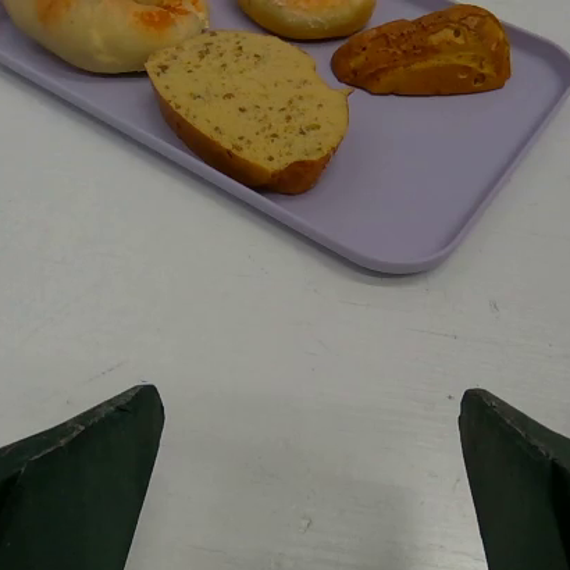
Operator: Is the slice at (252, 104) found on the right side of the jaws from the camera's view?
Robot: no
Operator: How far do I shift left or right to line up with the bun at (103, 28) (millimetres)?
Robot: 115 mm left
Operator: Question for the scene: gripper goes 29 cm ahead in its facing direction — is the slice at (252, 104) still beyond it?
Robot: no
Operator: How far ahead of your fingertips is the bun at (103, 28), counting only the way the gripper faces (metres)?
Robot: 0.226 m
